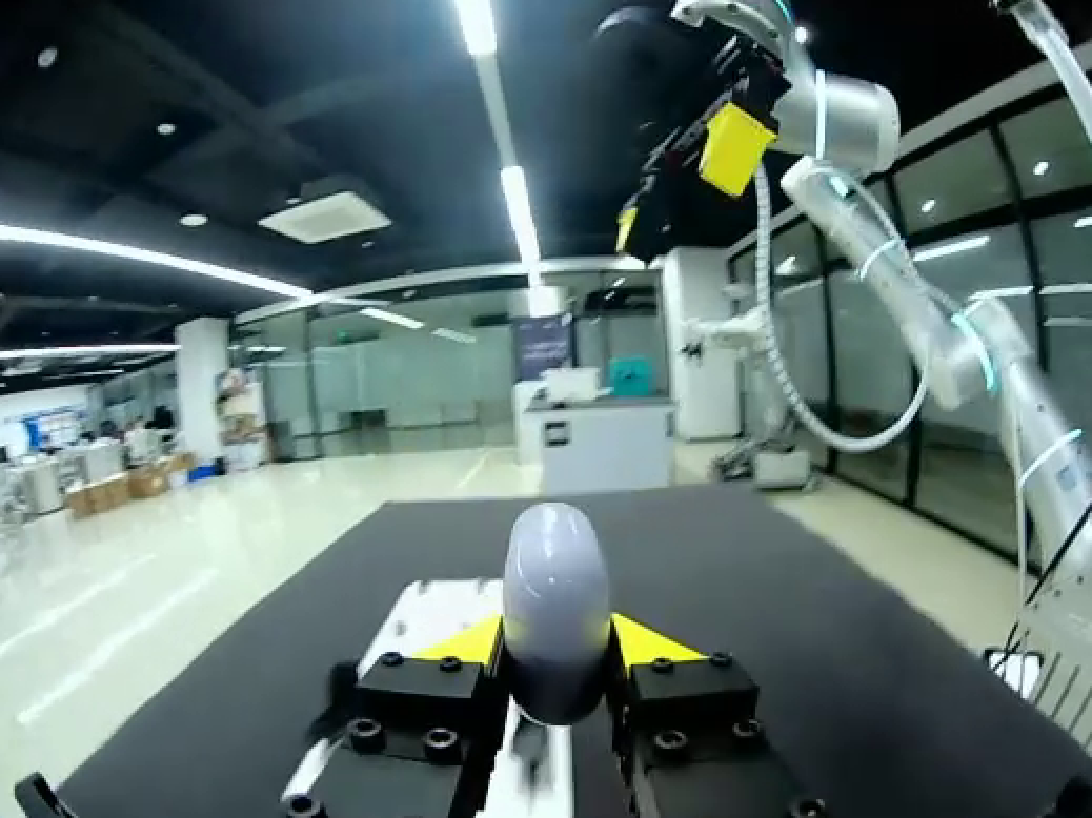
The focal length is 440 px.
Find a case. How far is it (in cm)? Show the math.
Position in the image: (558, 600)
Endpoints: (503, 614), (611, 614)
Size in pixels = 611 - 503 = 108 px
Physical size ≈ 2.6 cm
Distance from the camera = focal length · physical size / size in pixels = 440 · 2.6 / 108 = 10.6 cm
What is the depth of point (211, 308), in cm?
459.4
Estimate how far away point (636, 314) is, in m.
4.986
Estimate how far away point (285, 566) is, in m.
1.987
